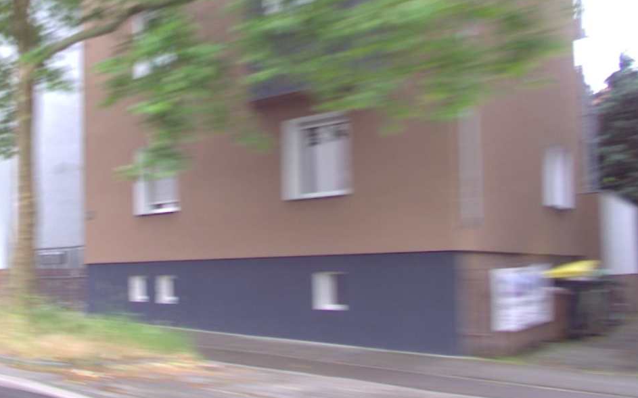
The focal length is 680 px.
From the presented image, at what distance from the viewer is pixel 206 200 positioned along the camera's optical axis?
14.2 m

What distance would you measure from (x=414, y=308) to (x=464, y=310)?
800mm

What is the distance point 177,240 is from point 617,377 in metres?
8.56

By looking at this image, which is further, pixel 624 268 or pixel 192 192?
pixel 624 268

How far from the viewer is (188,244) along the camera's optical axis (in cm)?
1432

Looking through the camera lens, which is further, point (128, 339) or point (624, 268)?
point (624, 268)

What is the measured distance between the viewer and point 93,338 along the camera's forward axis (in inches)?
321

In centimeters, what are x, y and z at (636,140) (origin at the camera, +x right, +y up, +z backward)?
(964, 171, -2330)

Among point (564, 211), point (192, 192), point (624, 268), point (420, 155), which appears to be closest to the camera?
point (420, 155)

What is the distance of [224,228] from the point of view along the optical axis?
45.6ft

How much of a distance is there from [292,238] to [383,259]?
1871mm

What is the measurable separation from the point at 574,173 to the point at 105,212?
11.8 meters

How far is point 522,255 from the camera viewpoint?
14.6 m

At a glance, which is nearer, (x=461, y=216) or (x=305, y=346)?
(x=461, y=216)

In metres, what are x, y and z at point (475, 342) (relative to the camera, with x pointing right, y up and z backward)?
(2.49, -2.30, -11.57)

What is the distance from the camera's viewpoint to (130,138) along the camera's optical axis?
15481mm

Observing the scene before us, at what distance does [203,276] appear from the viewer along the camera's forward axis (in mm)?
14094

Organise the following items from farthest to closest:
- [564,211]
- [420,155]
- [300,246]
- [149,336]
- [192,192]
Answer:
[564,211]
[192,192]
[300,246]
[420,155]
[149,336]

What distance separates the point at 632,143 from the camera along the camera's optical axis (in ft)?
77.8

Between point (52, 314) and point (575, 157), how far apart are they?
47.1 ft

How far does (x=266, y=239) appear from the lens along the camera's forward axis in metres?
13.3

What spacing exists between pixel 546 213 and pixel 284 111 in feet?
21.2

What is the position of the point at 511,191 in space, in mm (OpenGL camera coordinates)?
(3568, 114, -13779)
